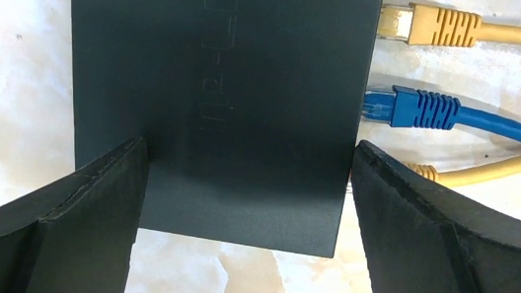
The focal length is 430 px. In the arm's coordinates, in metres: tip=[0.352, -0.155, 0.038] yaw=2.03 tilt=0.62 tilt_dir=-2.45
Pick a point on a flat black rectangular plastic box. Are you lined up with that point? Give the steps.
Flat black rectangular plastic box: pixel (216, 29)
Spot straight below the gripper: (245, 152)
Error right in the picture ≈ -0.009 m
Error up in the picture ≈ 0.043 m
Picture right, in the arm's axes = (cos(yaw), sin(yaw)) = (cos(2.03), sin(2.03)) = (-0.443, 0.896)
Picture up, in the arm's axes = (-sin(yaw), cos(yaw)) = (-0.896, -0.443)
Move = error right · picture right + error up · picture up = -0.009 · (-0.443, 0.896) + 0.043 · (-0.896, -0.443) = (-0.035, -0.027) m
Target = tip + move = (0.352, -0.155) + (-0.035, -0.027) = (0.317, -0.182) m
Distance to move = √((-0.035)² + (-0.027)²) = 0.044 m
Lined up (within 0.02 m)? 0.044 ≥ 0.02, so no
